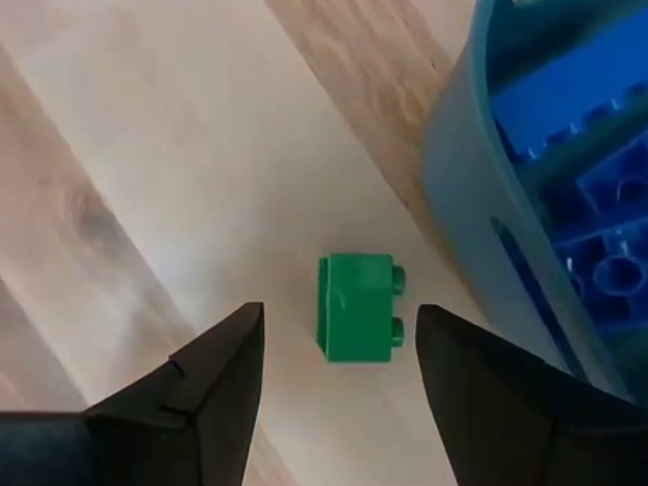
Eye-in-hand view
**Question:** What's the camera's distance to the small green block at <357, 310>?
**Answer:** 13.6cm.

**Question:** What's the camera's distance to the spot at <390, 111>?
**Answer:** 17.2cm.

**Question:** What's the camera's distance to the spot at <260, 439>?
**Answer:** 16.0cm.

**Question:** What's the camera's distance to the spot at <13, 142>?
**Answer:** 15.5cm.

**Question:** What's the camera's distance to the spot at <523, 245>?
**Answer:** 10.1cm.

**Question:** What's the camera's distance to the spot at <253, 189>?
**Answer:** 16.5cm.

